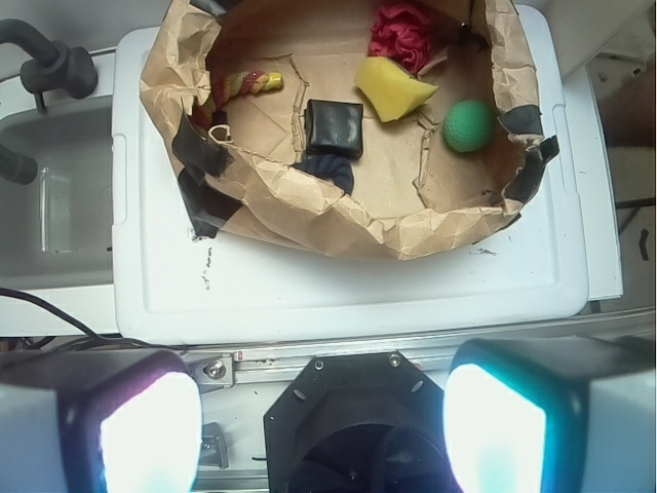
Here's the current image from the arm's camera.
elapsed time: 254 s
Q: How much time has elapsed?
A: 254 s
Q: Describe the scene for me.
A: An open brown paper bag patched with black tape sits on a white plastic surface, with several small items inside, including a green ball, a yellow piece and something crumpled and red. A grey sink with a dark faucet is on the left. Parts of the gripper or robot, with two bright glowing areas, show along the bottom.
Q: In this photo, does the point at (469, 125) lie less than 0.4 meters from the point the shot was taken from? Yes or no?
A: Yes
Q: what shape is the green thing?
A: It's round, like a ball.
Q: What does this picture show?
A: A top-down view of a taped brown paper bag holding a few small objects, on a white surface beside a sink.
